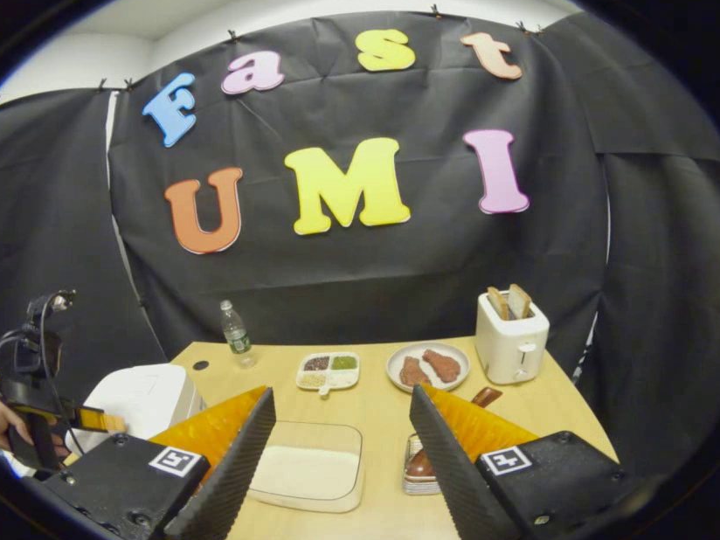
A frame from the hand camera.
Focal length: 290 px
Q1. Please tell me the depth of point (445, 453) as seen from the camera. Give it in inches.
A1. 3.1in

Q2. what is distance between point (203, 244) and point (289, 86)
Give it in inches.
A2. 27.8in

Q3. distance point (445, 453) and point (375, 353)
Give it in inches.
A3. 27.2in

